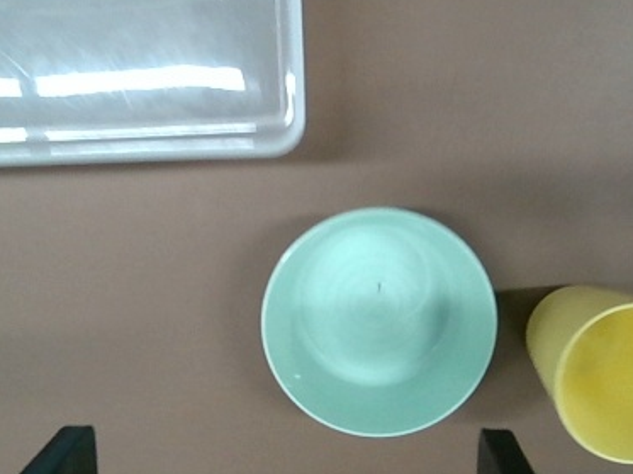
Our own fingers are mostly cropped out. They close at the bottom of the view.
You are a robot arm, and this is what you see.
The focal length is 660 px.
Q: Looking down the gripper's axis, how far ahead of the tips is the cup at pixel [630, 366]?
A: 19.1 centimeters or so.
Q: How far ahead along the tool axis is the mint-green bowl at pixel [377, 304] from the TCP?
A: 21.3 centimeters more.
